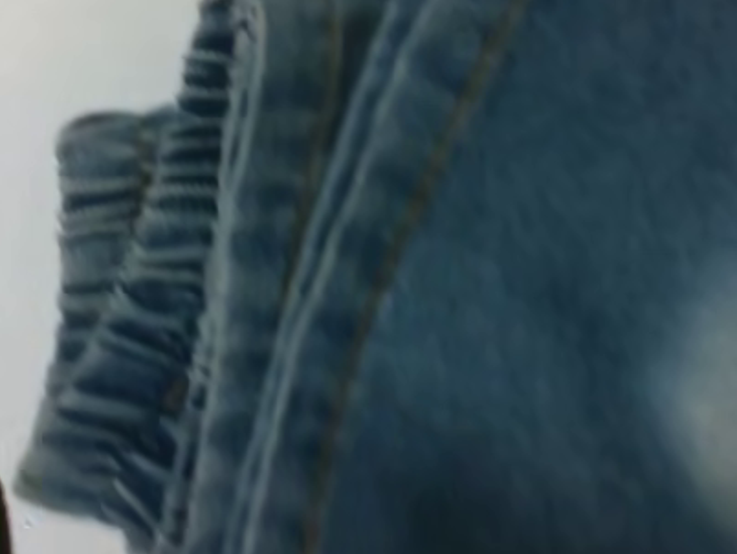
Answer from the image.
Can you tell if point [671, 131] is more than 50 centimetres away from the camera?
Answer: No
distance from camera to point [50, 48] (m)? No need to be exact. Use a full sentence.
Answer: The camera is separated from point [50, 48] by 0.25 metres.
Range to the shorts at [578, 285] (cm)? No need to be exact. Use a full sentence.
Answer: The distance from the camera to the shorts at [578, 285] is 23 centimetres.
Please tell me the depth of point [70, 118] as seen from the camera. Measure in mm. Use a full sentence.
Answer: The camera sees point [70, 118] at a depth of 247 millimetres.
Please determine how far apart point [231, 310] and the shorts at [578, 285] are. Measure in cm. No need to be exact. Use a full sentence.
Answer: Taking depth into account, point [231, 310] and the shorts at [578, 285] are 7 centimetres apart.
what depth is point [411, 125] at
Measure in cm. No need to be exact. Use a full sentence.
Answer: The distance between the lens and point [411, 125] is 21 centimetres.
